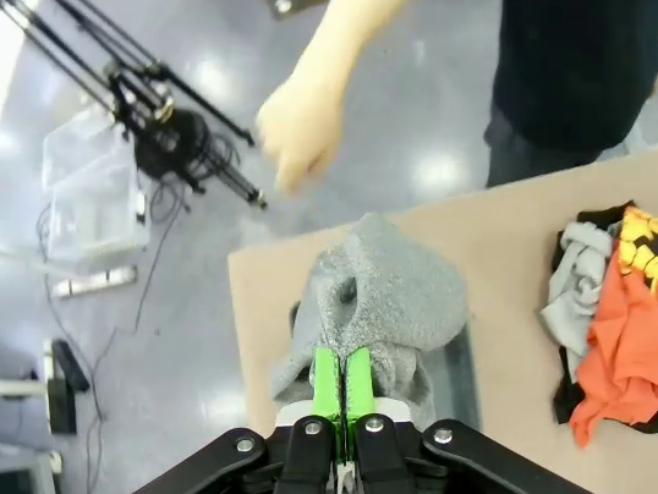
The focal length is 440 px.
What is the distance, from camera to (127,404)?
1.684 metres

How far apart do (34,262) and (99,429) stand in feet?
2.618

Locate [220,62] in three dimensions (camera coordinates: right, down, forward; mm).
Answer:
(-529, -898, 2000)

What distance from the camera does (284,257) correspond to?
730 millimetres

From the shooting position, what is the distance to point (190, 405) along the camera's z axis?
1.624 metres

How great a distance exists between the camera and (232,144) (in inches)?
73.29

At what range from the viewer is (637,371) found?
45.1cm

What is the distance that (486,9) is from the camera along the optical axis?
5.766ft

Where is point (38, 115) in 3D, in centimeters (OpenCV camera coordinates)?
(-187.1, -84.2, 234.4)

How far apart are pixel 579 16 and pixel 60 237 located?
217.7cm

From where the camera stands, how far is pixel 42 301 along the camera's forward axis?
1.934 metres

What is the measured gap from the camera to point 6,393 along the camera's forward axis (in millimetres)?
1549

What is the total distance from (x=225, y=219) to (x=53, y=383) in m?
1.142

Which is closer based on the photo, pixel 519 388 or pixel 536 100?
pixel 519 388

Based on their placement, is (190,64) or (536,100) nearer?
(536,100)

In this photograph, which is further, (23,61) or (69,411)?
(23,61)

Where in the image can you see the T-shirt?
(389, 302)

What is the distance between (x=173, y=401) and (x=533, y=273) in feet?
4.918
